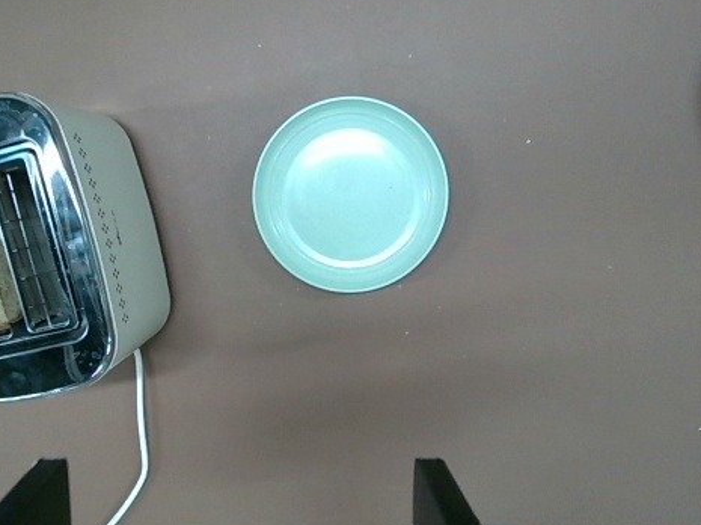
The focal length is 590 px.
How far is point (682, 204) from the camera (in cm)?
58.4
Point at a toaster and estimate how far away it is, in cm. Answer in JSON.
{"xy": [50, 171], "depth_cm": 46.1}
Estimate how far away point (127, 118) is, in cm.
63.3
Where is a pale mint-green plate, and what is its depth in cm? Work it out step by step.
Position in the image: (352, 189)
Edge pixels: (254, 194), (448, 194)
Apparent size = 448 - 254 = 194 px
True size ≈ 19.7 cm
Distance = focal length · true size / apparent size = 590 · 19.7 / 194 = 59.9 cm
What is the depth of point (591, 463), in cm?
62.5
